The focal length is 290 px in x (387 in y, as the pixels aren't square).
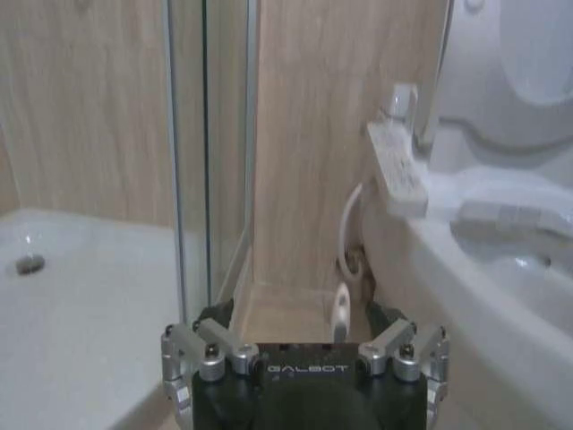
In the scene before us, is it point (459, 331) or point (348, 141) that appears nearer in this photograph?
point (459, 331)

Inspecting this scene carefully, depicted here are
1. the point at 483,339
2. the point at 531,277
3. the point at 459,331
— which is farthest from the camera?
the point at 531,277

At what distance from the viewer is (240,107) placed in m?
0.901

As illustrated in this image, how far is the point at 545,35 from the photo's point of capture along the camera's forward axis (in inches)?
22.25

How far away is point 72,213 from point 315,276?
890mm

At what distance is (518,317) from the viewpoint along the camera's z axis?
360 millimetres

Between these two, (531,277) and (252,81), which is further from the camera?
(252,81)

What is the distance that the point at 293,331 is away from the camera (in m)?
0.932

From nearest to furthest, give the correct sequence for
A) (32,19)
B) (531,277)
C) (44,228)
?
(531,277) < (32,19) < (44,228)

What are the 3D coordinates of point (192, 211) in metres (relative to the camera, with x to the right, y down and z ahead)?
(-0.189, -0.012, 0.571)

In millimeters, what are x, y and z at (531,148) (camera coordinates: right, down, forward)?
(477, -105, 562)

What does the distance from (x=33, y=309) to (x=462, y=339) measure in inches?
37.26

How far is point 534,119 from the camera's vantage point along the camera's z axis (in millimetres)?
536

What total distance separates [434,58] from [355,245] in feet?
1.743

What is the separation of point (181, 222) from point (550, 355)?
53.9 centimetres

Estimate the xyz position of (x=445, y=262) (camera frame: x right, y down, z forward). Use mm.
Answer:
(259, 52, 477)

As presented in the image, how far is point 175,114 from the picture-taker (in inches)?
19.59

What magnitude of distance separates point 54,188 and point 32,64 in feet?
0.988

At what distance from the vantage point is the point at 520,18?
565 millimetres

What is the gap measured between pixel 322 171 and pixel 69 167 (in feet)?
2.804

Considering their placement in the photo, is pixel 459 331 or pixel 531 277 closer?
pixel 459 331

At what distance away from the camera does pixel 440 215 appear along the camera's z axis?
1.905ft

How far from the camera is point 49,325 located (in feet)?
2.216
